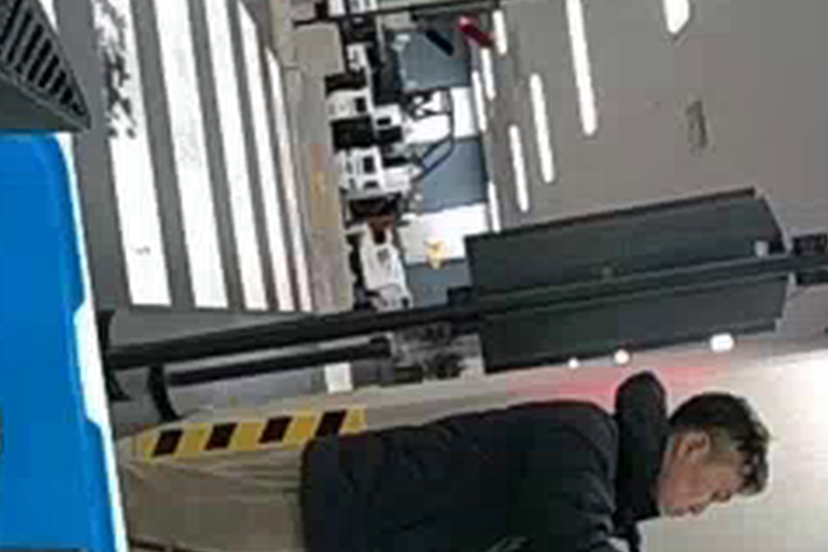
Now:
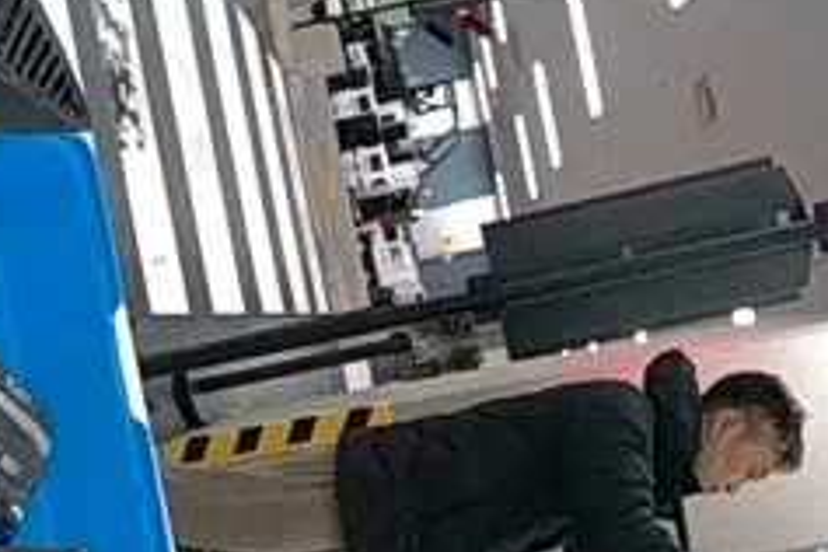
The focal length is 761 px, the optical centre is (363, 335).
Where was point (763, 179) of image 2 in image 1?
[745, 210]
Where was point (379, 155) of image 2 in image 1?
[372, 157]
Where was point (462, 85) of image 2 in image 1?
[460, 93]
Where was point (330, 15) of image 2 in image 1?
[332, 15]
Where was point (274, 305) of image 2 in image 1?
[257, 302]
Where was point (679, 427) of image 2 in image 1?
[644, 452]
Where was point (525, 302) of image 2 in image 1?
[504, 316]
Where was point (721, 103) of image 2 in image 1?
[712, 128]
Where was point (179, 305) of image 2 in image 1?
[161, 297]
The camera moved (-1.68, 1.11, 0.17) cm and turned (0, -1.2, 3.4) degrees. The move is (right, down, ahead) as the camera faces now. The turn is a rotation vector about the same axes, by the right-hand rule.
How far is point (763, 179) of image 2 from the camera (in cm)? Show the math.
Match in image 1: (745, 210)
Lens distortion: small
Corrected for the turn = (745, 210) rotated by (0, 1.2, -3.4) degrees = (757, 186)
Parallax in y = 186 − 179 = 7 px, too small to triangulate
Depth by eye ≈ 169.2 cm
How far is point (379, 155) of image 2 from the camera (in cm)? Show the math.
Match in image 1: (372, 157)
Lens distortion: small
Corrected for the turn = (372, 157) rotated by (0, 1.2, -3.4) degrees = (377, 156)
Parallax in x = 377 − 379 = -2 px, too small to triangulate
Depth by eye ≈ 708.3 cm
